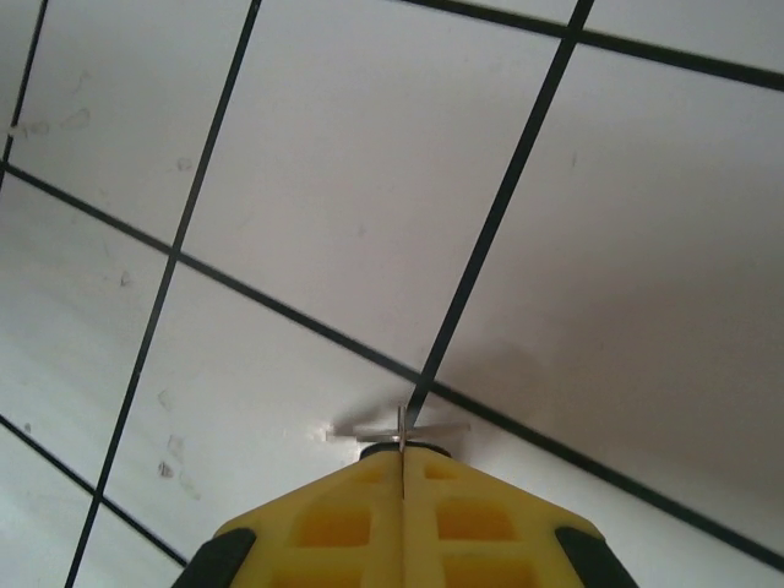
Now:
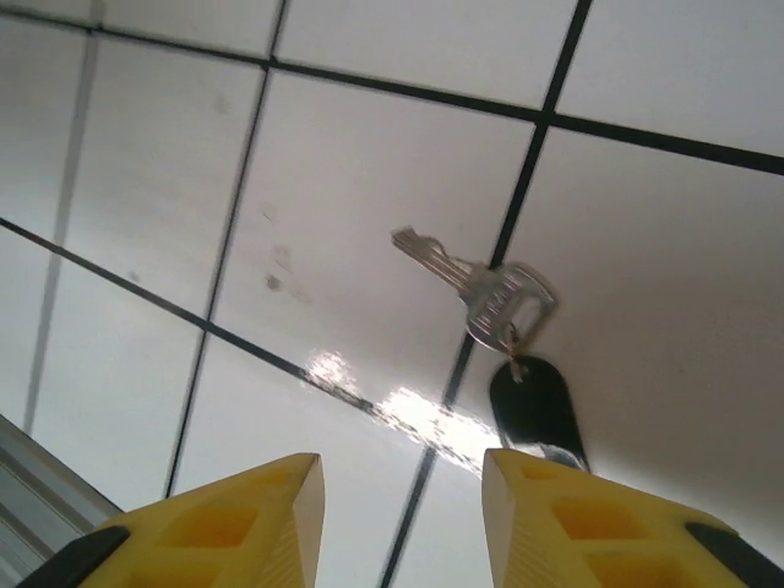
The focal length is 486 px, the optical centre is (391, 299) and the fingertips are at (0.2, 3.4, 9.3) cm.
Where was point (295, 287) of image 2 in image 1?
[186, 479]
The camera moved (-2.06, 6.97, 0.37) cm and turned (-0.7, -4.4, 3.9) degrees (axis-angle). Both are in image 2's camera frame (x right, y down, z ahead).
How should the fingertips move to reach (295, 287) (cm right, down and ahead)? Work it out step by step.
Match in image 1: (186, 479)
Lens distortion: small
Without the rotation = (186, 479) rotated by (0.7, 4.4, -3.9) degrees = (241, 479)
Shift in y = 479 - 287 = 192 px
Pixels from centre = 479 - 299 = 180 px
Depth = (focal length * move down - pixels from centre * move ahead) / shift = (486 * 6.97 - 180 * 0.37) / 192 = (3387.42 - 66.6) / 192 = 3320.82 / 192 = 17.3 cm
Right of the camera = (x - centre x) * depth / focal length = (295 - 391) * 17.3 / 486 = -3.4 cm
Down from the camera = (y - centre y) * depth / focal length = (287 - 299) * 17.3 / 486 = -0.4 cm
From the fingertips = (right, down, depth) - fingertips = (-3.4, -0.4, 17.3) - (0.2, 3.4, 9.3) = (-3.6, -3.8, 8.0) cm
If I closed now, would that point be between the fingertips? no
